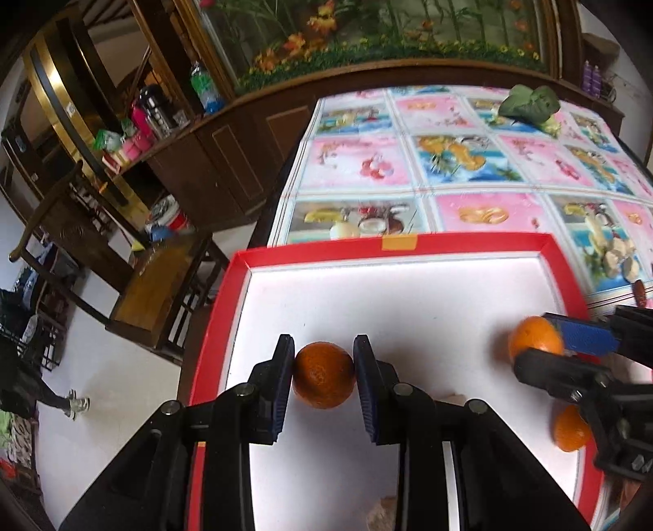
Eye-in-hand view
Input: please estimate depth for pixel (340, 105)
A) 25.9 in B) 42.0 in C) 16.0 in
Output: C)
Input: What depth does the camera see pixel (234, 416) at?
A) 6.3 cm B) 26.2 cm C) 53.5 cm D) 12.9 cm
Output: A)
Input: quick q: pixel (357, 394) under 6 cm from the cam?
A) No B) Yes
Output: A)
